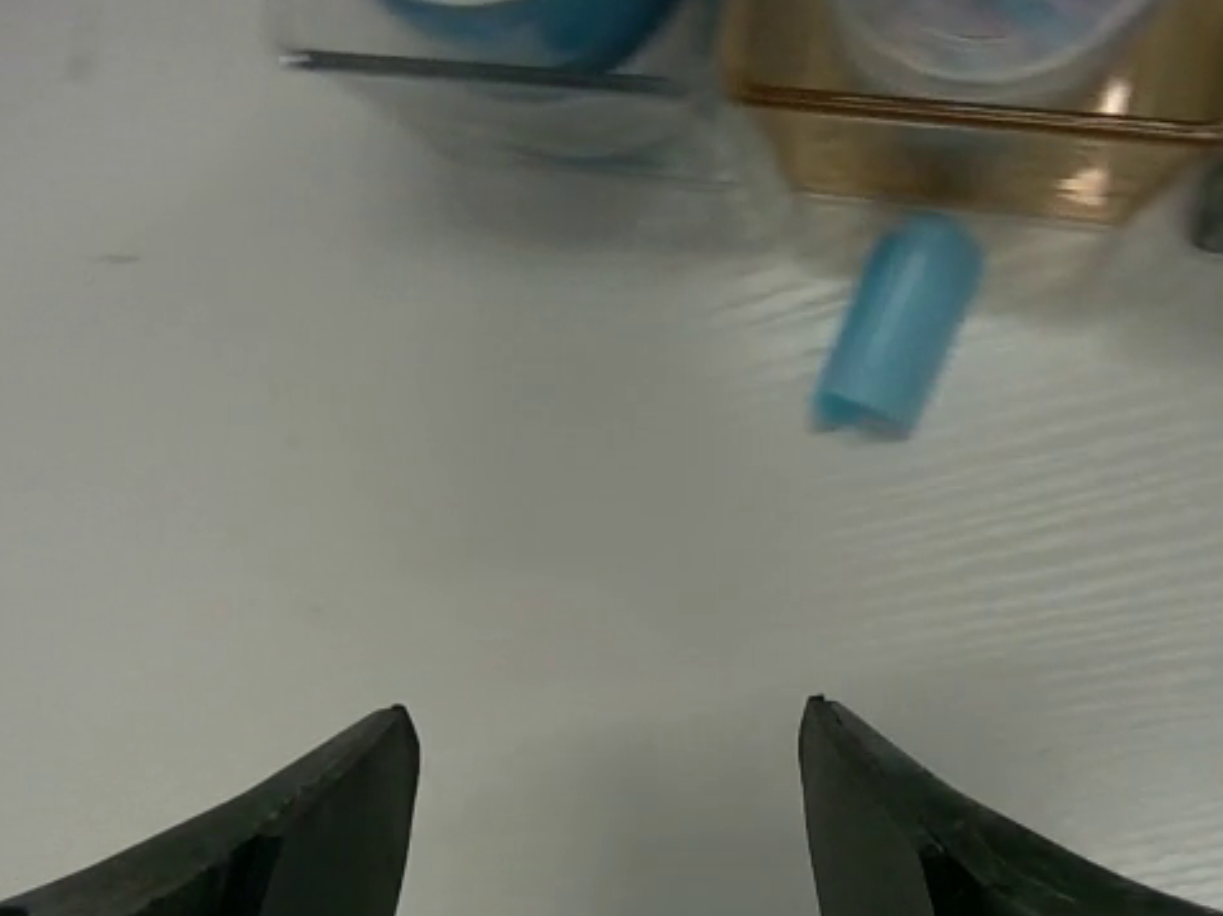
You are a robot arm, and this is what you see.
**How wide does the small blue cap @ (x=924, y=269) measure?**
2 cm

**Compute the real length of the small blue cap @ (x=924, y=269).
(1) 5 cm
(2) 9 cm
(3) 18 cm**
(1) 5 cm

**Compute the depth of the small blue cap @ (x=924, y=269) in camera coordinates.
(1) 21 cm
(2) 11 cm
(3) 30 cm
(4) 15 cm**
(1) 21 cm

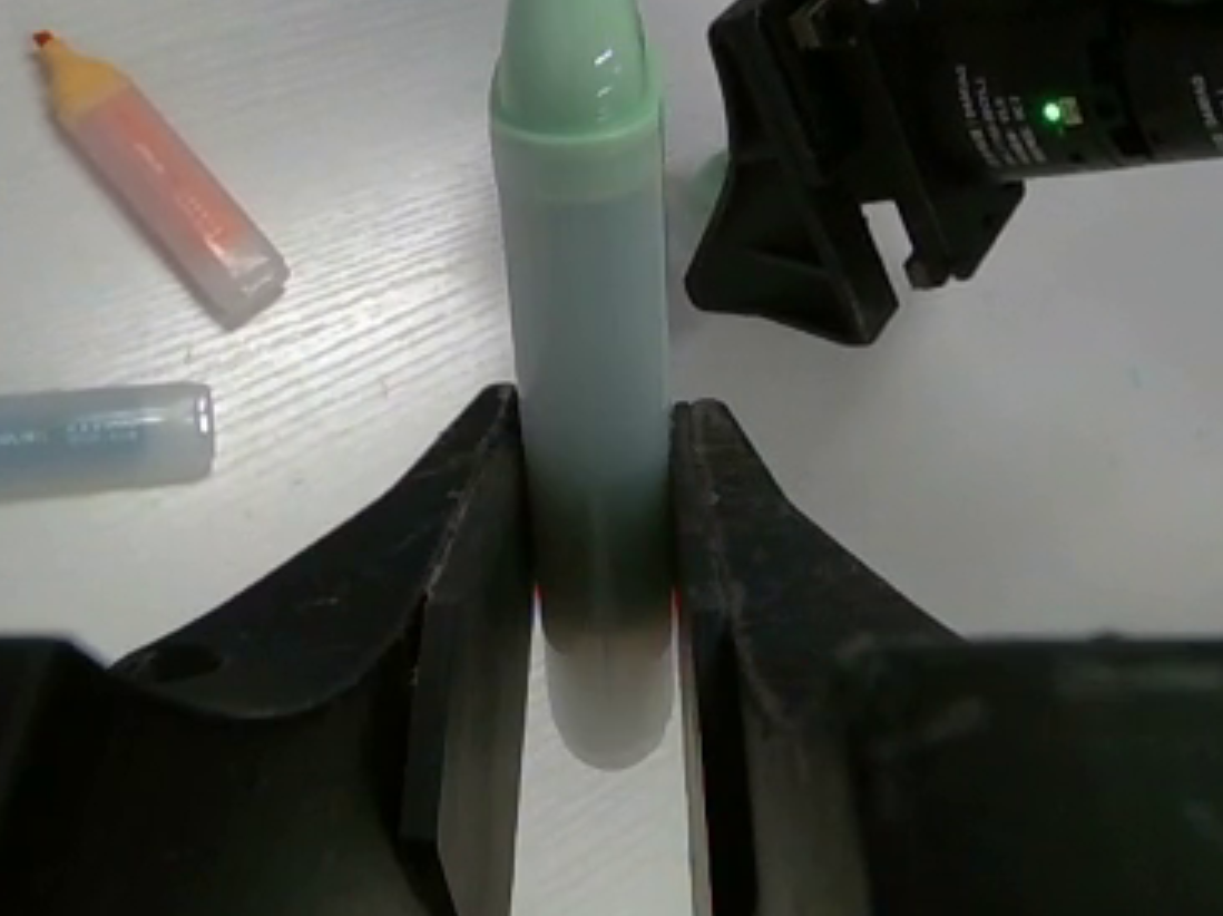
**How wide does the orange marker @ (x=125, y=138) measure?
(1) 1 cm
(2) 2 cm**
(2) 2 cm

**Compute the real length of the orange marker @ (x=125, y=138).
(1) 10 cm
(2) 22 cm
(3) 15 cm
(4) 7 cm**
(1) 10 cm

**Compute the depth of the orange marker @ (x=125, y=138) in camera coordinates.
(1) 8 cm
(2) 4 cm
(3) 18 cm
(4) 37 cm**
(4) 37 cm

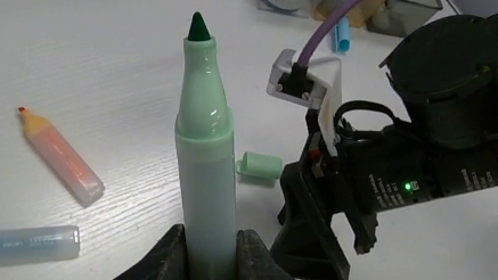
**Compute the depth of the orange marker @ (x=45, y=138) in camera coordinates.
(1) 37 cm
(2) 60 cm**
(1) 37 cm

